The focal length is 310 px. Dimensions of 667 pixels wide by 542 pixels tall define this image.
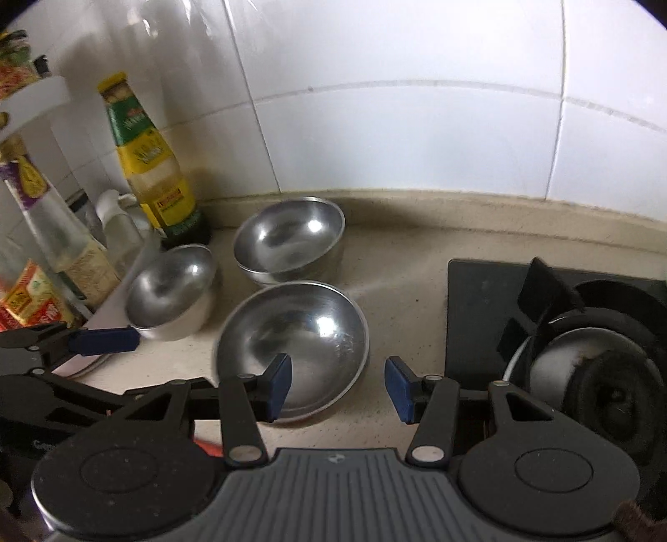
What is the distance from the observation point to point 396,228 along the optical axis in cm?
34.7

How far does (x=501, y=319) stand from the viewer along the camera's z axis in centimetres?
24.1

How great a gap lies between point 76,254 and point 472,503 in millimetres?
358

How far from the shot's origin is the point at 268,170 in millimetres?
349

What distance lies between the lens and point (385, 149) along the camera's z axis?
29.6 cm

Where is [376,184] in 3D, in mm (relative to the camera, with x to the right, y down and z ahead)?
(46, -118, 332)

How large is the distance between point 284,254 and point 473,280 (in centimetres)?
18.8

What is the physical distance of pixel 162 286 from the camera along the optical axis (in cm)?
31.1

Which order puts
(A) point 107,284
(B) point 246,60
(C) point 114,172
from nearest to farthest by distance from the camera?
1. (B) point 246,60
2. (A) point 107,284
3. (C) point 114,172

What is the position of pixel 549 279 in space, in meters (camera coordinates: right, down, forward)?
(0.155, -0.008, 0.185)

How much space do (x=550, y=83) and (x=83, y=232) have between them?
19.22 inches

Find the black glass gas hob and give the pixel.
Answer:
(480, 300)

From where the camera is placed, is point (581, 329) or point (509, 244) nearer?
point (581, 329)

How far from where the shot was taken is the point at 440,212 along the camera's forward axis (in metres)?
0.321

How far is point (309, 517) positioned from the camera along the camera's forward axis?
40 mm

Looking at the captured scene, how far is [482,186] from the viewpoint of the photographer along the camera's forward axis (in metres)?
0.297

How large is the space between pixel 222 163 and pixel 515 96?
0.344 metres

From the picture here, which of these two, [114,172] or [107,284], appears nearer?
[107,284]
